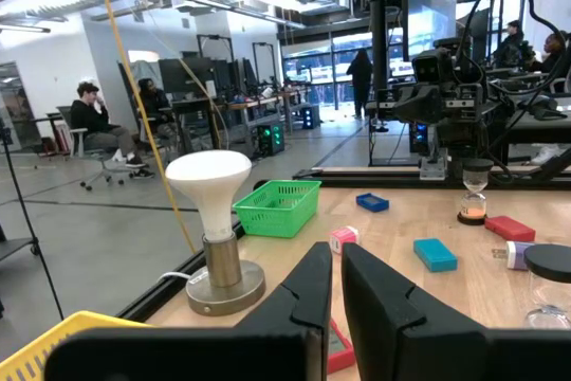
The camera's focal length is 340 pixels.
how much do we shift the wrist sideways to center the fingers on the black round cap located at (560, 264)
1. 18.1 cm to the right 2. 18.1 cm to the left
1. 18.1 cm to the right

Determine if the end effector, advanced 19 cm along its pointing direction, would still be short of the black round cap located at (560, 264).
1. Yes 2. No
2. No

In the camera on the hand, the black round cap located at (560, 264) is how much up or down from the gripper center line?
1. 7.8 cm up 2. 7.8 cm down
2. 7.8 cm down

